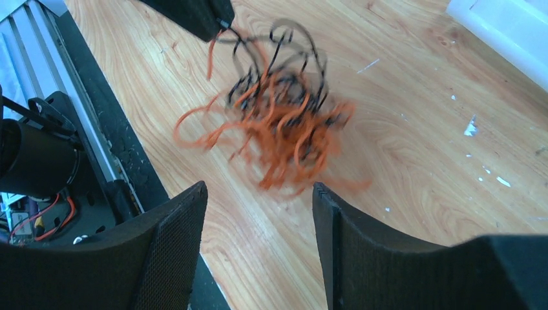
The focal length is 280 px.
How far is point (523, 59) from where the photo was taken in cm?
18.0

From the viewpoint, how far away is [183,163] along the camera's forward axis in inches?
10.26

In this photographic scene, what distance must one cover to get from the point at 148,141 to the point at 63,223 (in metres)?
0.110

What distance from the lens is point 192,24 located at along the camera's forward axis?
4.23 inches

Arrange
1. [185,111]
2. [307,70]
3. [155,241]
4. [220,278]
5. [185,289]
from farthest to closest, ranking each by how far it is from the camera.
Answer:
[185,111], [307,70], [220,278], [185,289], [155,241]

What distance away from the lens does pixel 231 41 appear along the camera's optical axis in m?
0.290

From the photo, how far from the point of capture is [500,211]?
0.184 metres

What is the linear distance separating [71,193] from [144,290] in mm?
257

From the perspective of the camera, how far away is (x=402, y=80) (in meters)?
0.229

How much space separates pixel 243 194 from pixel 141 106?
0.508 feet

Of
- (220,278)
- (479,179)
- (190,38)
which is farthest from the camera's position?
(190,38)

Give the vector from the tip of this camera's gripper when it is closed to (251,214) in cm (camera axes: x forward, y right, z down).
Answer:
(7.9, -1.1, 3.1)

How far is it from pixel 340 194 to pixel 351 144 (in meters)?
0.041

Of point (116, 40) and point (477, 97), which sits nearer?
point (477, 97)

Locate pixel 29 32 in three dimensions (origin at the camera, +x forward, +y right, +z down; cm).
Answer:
(39.1, -34.4, -17.2)

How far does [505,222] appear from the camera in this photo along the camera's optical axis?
0.596ft

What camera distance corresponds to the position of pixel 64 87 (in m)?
0.339

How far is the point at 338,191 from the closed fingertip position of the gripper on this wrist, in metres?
0.089

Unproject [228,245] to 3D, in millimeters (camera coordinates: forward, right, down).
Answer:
(226, -35, 75)

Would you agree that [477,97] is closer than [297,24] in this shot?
Yes

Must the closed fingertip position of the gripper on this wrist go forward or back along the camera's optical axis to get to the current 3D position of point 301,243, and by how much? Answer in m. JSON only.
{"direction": "forward", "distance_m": 0.062}

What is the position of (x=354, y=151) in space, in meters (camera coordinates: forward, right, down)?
(0.222, 0.066, -0.002)

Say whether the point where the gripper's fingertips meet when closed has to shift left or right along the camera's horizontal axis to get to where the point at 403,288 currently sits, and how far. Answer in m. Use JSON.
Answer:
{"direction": "right", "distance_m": 0.032}

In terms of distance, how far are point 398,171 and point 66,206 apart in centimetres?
30.3

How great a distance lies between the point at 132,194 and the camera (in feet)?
0.940

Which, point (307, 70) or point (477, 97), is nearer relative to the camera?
point (477, 97)

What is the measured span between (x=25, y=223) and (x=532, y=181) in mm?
445
